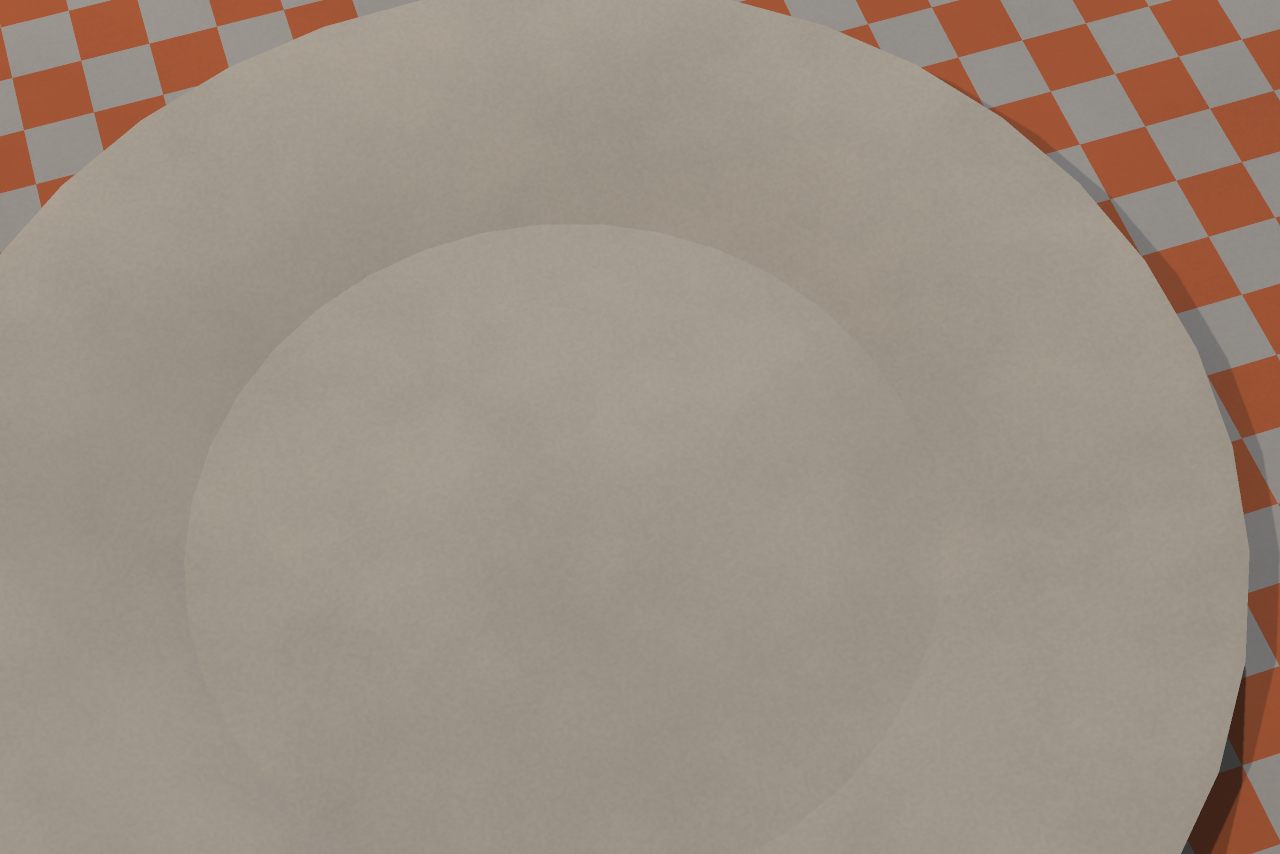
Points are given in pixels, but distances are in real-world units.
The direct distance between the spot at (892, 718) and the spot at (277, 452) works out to 4.3 inches.
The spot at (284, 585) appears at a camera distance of 12.9 inches.
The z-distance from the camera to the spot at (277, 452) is 13.4 inches.
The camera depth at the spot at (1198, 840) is 12.2 inches.
